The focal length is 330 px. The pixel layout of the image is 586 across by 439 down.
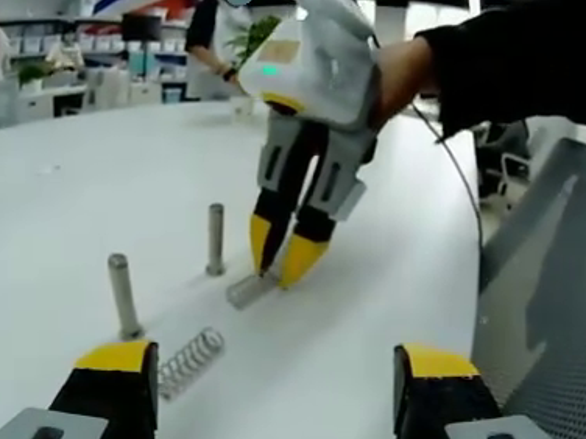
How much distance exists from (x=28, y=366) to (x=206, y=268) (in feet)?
0.53

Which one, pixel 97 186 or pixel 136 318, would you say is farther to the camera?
pixel 97 186

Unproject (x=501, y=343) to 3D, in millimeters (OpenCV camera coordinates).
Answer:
(167, 103, 214)

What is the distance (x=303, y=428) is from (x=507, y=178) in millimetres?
3662

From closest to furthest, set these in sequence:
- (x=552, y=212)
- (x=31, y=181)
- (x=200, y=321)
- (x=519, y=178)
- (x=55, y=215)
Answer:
(x=200, y=321) < (x=552, y=212) < (x=55, y=215) < (x=31, y=181) < (x=519, y=178)

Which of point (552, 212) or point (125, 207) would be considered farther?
point (125, 207)

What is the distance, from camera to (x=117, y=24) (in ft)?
11.48

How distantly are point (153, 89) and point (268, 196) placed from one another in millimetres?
3254

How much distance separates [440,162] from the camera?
0.74 metres

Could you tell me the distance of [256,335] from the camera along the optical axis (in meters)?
0.20

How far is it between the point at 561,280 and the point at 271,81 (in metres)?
0.26

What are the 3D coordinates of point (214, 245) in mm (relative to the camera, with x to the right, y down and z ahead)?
(-60, 20, 249)

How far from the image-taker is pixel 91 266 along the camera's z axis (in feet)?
0.78

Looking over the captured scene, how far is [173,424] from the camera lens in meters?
0.14

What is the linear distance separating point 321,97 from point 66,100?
3092 mm

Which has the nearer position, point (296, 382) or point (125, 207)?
point (296, 382)

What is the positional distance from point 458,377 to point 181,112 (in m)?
1.19

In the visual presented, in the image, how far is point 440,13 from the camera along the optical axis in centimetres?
370.1

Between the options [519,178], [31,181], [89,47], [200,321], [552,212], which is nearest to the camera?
[200,321]

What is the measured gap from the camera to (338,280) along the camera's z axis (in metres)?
0.27

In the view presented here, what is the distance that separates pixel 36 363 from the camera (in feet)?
0.46

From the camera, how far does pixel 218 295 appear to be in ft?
0.78

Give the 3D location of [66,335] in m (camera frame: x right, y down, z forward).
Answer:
(-0.145, 0.079, 0.167)
